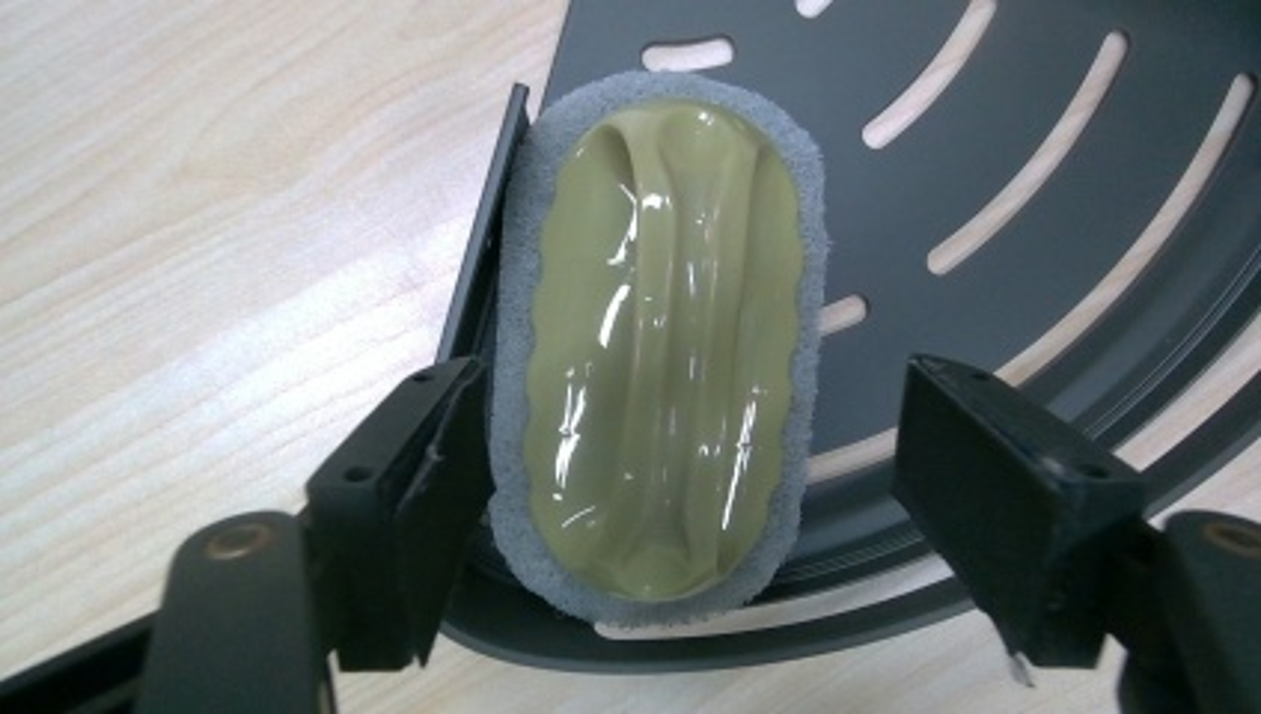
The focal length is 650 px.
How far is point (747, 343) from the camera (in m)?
0.147
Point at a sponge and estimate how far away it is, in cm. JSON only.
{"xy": [596, 587], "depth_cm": 15.0}
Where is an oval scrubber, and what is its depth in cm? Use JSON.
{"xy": [667, 242], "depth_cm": 13.9}
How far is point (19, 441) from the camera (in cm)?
17.3
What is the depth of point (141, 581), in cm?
17.6
